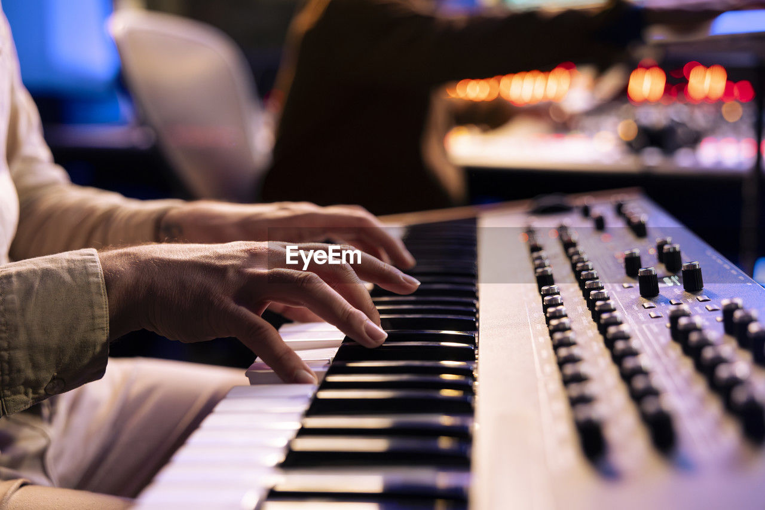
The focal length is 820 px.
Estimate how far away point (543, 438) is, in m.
0.374
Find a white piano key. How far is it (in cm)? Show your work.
Position in the image: (250, 420)
Edges: (199, 425), (302, 414)
Size in the image = sqrt((302 - 199)**2 + (425 - 414)**2) = 104 px
True size ~ 5.3 cm
Depth = focal length * true size / size in the image = 820 * 5.3 / 104 = 41.8 cm
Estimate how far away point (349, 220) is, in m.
0.621
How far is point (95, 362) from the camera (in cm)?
45.2
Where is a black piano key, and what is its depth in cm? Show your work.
Position in the image: (377, 485)
Edges: (272, 489), (469, 483)
Size in the image = sqrt((469 - 272)**2 + (489 - 483)**2) = 197 px
True size ~ 8.9 cm
Depth = focal length * true size / size in the image = 820 * 8.9 / 197 = 37.0 cm
